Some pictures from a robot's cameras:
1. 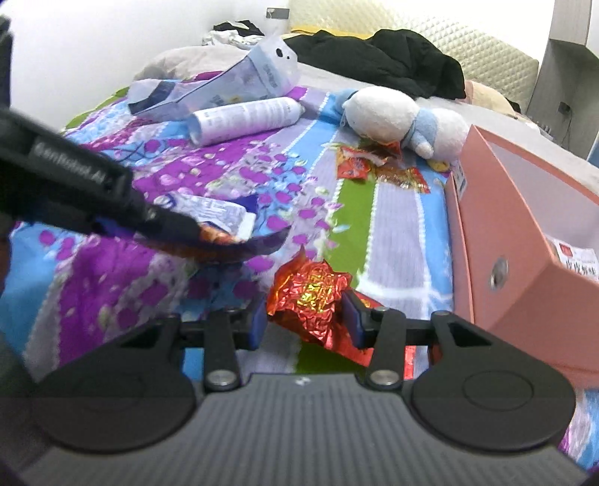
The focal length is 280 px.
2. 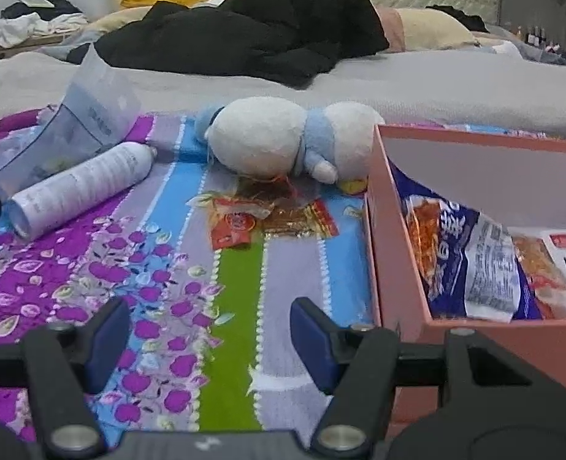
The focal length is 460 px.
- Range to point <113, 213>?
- 52.1 cm
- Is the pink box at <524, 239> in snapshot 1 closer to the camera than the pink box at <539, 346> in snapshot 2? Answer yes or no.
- Yes
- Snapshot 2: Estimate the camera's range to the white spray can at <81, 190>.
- 50.4 cm
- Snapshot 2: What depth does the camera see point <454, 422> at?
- 6.1 cm
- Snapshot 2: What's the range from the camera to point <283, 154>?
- 54.6 cm
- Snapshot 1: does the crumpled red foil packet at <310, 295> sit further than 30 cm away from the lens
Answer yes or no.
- No
